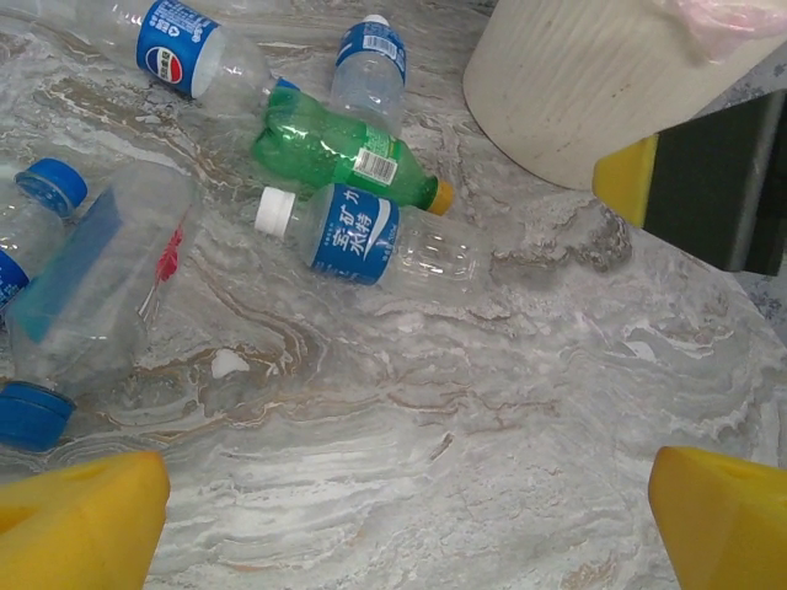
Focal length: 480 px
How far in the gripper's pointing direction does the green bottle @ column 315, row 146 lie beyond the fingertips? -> 28.3 cm
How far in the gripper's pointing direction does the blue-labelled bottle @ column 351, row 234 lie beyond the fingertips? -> 22.4 cm
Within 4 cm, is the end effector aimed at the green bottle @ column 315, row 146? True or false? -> False
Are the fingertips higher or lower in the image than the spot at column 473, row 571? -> Higher
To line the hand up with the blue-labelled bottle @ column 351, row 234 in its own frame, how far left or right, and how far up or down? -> Left 3.5 cm; down 2.5 cm
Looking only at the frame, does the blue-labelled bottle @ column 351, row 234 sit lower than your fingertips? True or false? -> False
